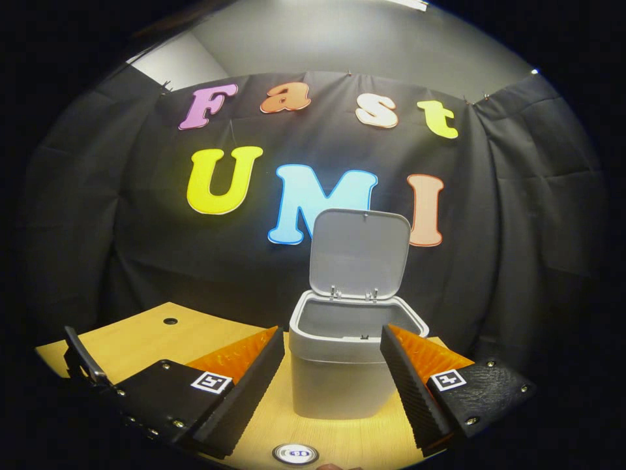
(1) Based on this photo, what's the distance between point x=337, y=307 and point x=164, y=180 (meters)?
Solution: I get 0.849 meters.
(2) What is the depth value of point x=223, y=367 (meters)?
Solution: 0.080 meters or so.
(3) Report the depth value at point x=293, y=124. (in meters)
Solution: The depth is 0.689 meters.
(4) Point x=410, y=259 vs point x=337, y=307: is the first one nearer the camera?
Solution: No.
